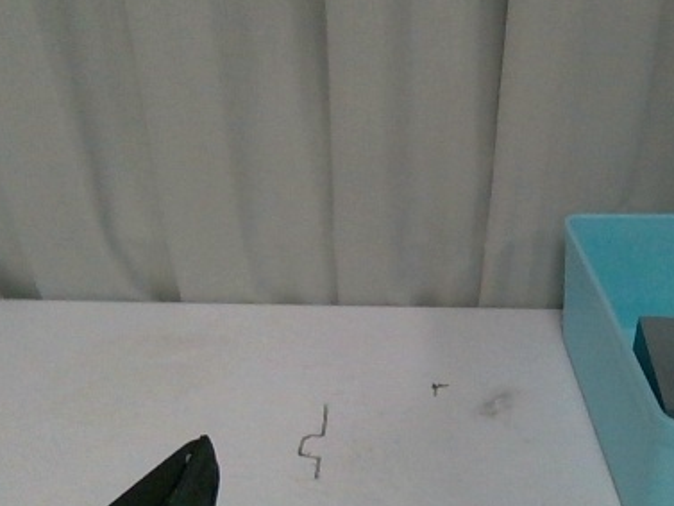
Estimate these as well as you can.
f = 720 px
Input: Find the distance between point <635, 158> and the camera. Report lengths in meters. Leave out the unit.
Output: 0.501
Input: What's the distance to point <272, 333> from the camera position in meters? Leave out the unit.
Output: 0.580
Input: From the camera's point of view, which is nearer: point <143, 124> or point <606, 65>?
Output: point <606, 65>
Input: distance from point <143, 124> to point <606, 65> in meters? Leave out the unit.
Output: 0.326
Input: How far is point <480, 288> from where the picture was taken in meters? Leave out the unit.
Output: 0.582
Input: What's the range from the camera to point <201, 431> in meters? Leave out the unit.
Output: 0.481
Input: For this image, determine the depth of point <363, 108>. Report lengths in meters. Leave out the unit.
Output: 0.498
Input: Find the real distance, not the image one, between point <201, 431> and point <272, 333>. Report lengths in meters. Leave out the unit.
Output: 0.119
